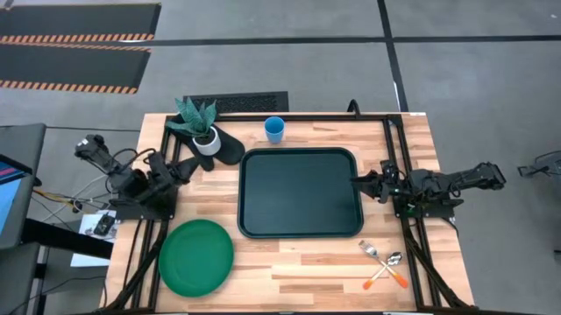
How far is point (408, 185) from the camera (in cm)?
81.1
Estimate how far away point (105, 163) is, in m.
0.819
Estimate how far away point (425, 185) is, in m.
0.765
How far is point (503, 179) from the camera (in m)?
0.897
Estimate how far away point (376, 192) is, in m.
0.821
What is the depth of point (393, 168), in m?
0.818
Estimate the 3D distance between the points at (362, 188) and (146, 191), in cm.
61.7
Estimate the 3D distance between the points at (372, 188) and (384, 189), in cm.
5.6
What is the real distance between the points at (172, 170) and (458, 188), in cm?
88.7
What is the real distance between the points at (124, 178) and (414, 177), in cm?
76.3
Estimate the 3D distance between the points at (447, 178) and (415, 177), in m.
0.159
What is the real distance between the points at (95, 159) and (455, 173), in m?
1.090
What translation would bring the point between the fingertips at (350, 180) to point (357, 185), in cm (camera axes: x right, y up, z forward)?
1.3, -1.3, -3.4
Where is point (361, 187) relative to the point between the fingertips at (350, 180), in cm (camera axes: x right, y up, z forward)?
2.5, -1.8, -3.9
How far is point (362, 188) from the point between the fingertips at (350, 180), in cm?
5.2
